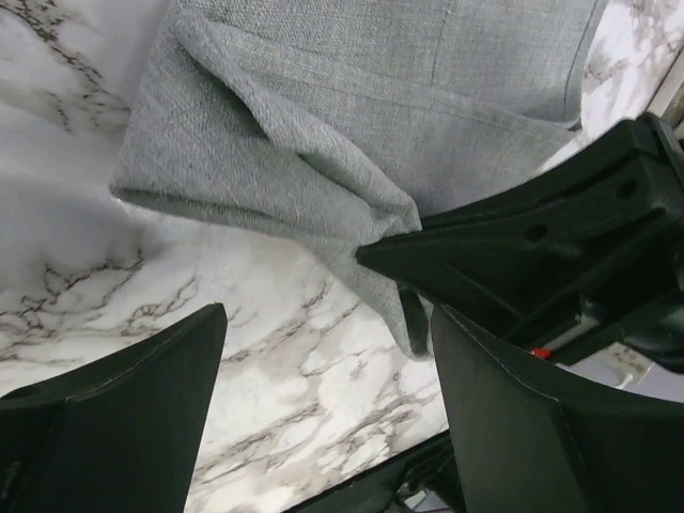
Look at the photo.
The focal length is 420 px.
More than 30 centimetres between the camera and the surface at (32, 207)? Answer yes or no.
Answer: No.
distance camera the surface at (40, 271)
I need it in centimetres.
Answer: 13.5 centimetres.
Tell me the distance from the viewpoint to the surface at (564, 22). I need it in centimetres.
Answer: 24.9 centimetres.
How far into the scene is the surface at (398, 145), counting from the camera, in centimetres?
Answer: 21.0 centimetres.
